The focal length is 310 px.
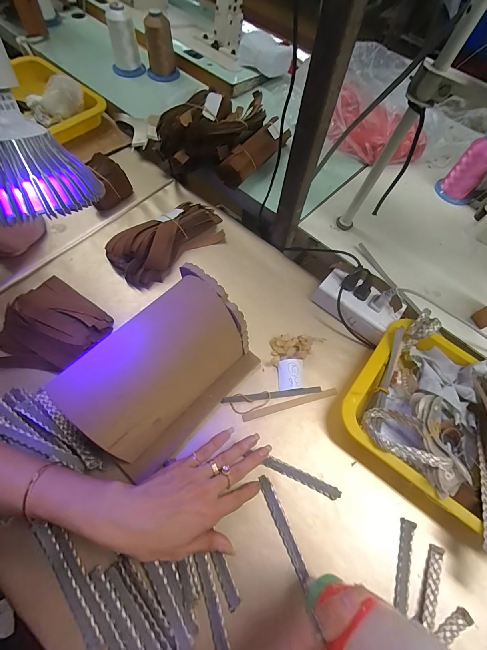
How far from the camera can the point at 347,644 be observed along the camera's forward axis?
23.4 centimetres

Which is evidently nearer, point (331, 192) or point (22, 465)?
point (22, 465)

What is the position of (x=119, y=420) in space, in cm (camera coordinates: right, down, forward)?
(-12.3, 9.5, 31.7)

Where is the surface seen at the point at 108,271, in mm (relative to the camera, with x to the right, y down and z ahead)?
(-205, -81, 482)

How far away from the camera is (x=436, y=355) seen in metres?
0.44

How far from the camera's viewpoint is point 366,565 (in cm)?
34.1

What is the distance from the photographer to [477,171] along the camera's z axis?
1.707 feet

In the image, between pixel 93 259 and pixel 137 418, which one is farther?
pixel 93 259

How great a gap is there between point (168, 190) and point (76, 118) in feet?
0.65

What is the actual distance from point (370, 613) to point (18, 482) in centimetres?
31.2

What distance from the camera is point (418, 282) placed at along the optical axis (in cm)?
48.2

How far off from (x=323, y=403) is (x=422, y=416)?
11.7 centimetres

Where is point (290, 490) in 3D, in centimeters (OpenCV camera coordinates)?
(5.5, 19.3, 37.1)

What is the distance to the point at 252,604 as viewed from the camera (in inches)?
12.85

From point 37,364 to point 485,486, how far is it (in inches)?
21.88

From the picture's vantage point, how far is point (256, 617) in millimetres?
321

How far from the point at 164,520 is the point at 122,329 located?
190mm

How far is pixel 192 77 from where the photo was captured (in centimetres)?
64.1

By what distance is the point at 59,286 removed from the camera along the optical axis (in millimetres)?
464

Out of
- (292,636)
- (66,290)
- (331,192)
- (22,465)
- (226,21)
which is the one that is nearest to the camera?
(292,636)

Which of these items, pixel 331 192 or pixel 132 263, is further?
pixel 331 192

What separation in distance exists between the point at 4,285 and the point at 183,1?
0.85 metres

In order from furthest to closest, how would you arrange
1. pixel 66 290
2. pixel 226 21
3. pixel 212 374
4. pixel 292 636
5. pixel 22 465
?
pixel 226 21, pixel 66 290, pixel 212 374, pixel 22 465, pixel 292 636
